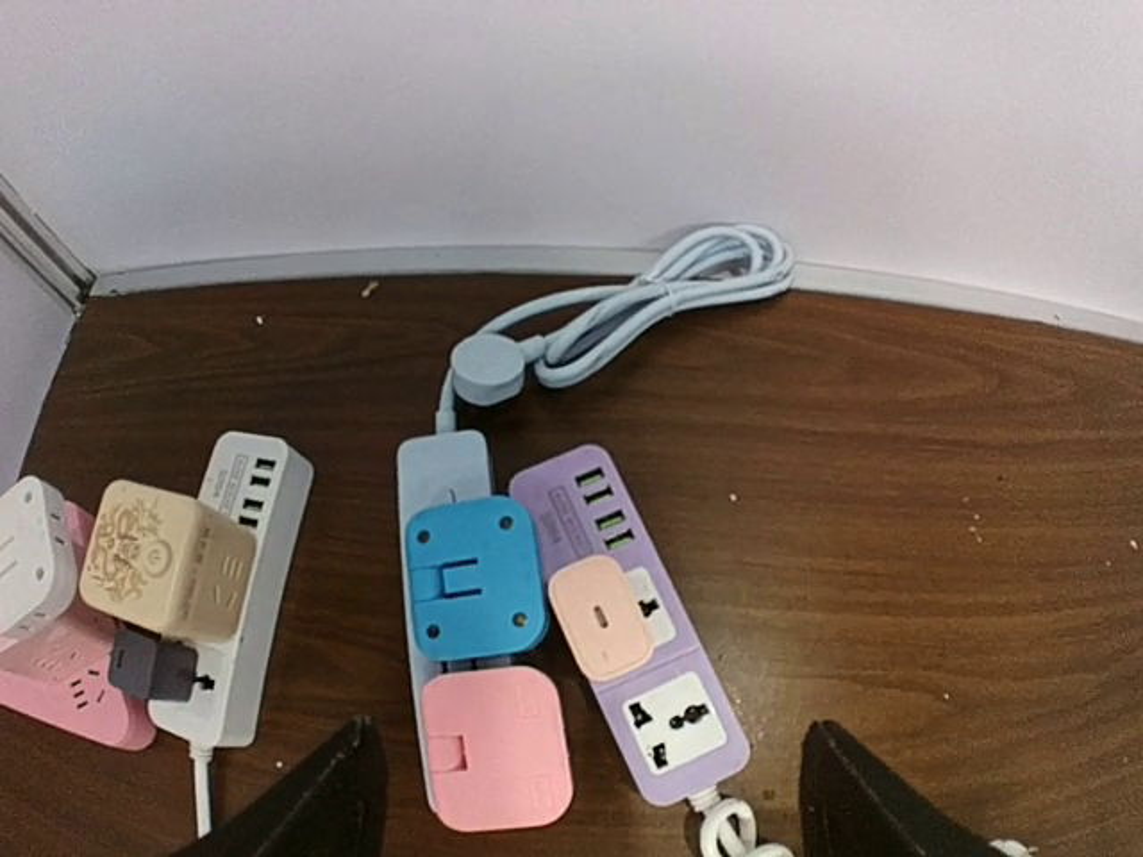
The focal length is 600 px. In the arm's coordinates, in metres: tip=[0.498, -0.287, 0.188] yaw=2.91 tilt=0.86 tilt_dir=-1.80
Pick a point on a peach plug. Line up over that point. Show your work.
Peach plug: pixel (606, 616)
Going straight down, the gripper lands at: (592, 728)
Error right in the picture ≈ 0.005 m
Error up in the picture ≈ 0.041 m
Picture right, in the arm's axes = (cos(yaw), sin(yaw)) = (cos(2.91), sin(2.91)) = (-0.973, 0.230)
Picture up, in the arm's axes = (-sin(yaw), cos(yaw)) = (-0.230, -0.973)
Move = error right × picture right + error up × picture up = 0.005 × (-0.973, 0.230) + 0.041 × (-0.230, -0.973) = (-0.014, -0.039) m
New position = tip + move = (0.498, -0.287) + (-0.014, -0.039) = (0.484, -0.326) m
Length of the move = √((-0.014)² + (-0.039)²) = 0.041 m
Already lined up (within 0.02 m)? 0.041 ≥ 0.02, so no
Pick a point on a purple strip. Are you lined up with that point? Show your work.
Purple strip: pixel (659, 716)
Going straight down, the gripper lands at: (592, 728)
Error right in the picture ≈ 0.027 m
Error up in the picture ≈ 0.005 m
Picture right, in the arm's axes = (cos(yaw), sin(yaw)) = (cos(2.91), sin(2.91)) = (-0.973, 0.230)
Picture up, in the arm's axes = (-sin(yaw), cos(yaw)) = (-0.230, -0.973)
Move = error right × picture right + error up × picture up = 0.027 × (-0.973, 0.230) + 0.005 × (-0.230, -0.973) = (-0.027, 0.001) m
New position = tip + move = (0.498, -0.287) + (-0.027, 0.001) = (0.471, -0.286) m
Length of the move = √((-0.027)² + 0.001²) = 0.027 m
Lined up (within 0.02 m)? 0.027 ≥ 0.02, so no
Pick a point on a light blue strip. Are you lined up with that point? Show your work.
Light blue strip: pixel (442, 479)
Going straight down, the gripper lands at: (592, 728)
Error right in the picture ≈ -0.070 m
Error up in the picture ≈ 0.110 m
Picture right, in the arm's axes = (cos(yaw), sin(yaw)) = (cos(2.91), sin(2.91)) = (-0.973, 0.230)
Picture up, in the arm's axes = (-sin(yaw), cos(yaw)) = (-0.230, -0.973)
Move = error right × picture right + error up × picture up = -0.070 × (-0.973, 0.230) + 0.110 × (-0.230, -0.973) = (0.043, -0.123) m
New position = tip + move = (0.498, -0.287) + (0.043, -0.123) = (0.541, -0.410) m
Length of the move = √(0.043² + (-0.123)²) = 0.130 m
Lined up (within 0.02 m)? 0.130 ≥ 0.02, so no
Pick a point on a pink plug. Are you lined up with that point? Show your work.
Pink plug: pixel (497, 747)
Going straight down, the gripper lands at: (592, 728)
Error right in the picture ≈ -0.036 m
Error up in the picture ≈ -0.008 m
Picture right, in the arm's axes = (cos(yaw), sin(yaw)) = (cos(2.91), sin(2.91)) = (-0.973, 0.230)
Picture up, in the arm's axes = (-sin(yaw), cos(yaw)) = (-0.230, -0.973)
Move = error right × picture right + error up × picture up = -0.036 × (-0.973, 0.230) + (-0.008) × (-0.230, -0.973) = (0.037, 0.000) m
New position = tip + move = (0.498, -0.287) + (0.037, 0.000) = (0.535, -0.287) m
Length of the move = √(0.037² + 0.000²) = 0.037 m
Lined up (within 0.02 m)? 0.037 ≥ 0.02, so no
